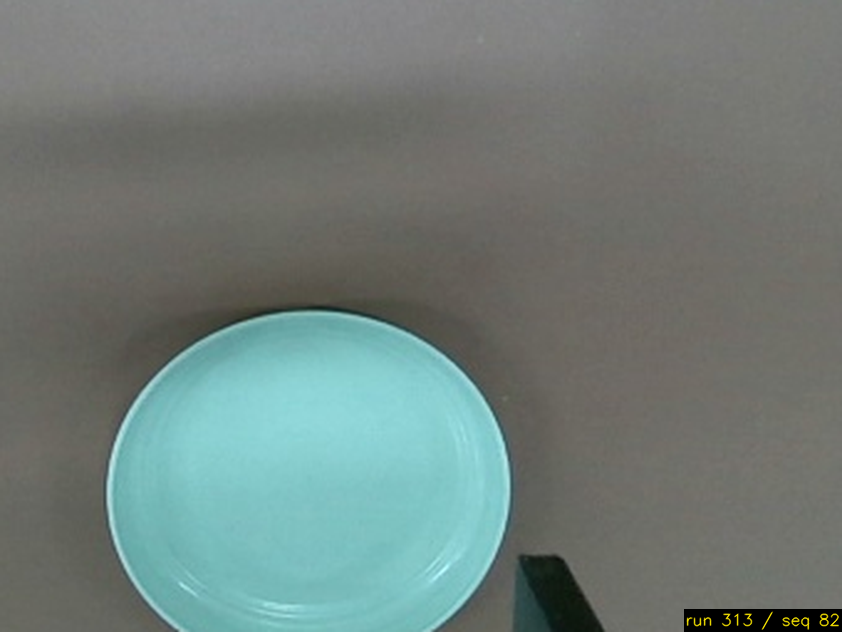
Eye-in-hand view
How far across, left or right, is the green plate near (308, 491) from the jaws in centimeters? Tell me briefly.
Looks like 1.7 centimeters to the right.
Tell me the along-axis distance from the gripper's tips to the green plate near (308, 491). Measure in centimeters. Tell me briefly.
The green plate near (308, 491) is 31.8 centimeters ahead.
